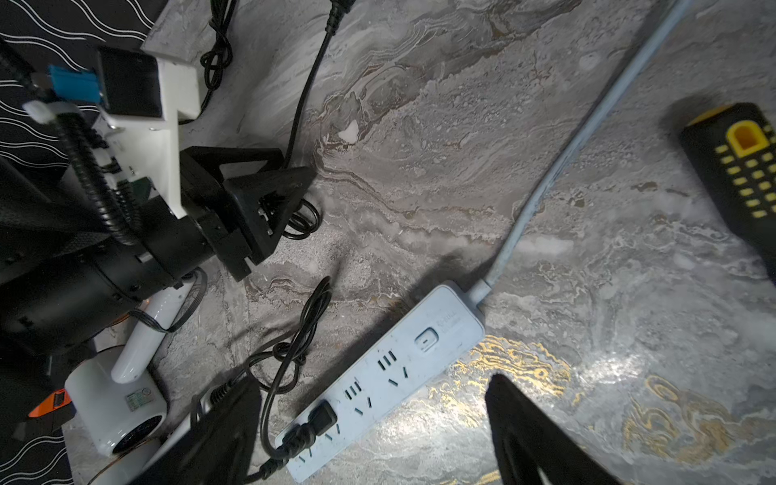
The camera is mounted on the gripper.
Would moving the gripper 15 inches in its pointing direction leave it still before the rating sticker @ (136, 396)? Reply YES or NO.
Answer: NO
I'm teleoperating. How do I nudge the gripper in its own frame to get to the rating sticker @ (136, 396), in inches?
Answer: left 12.3 inches, down 9.5 inches, forward 6.4 inches
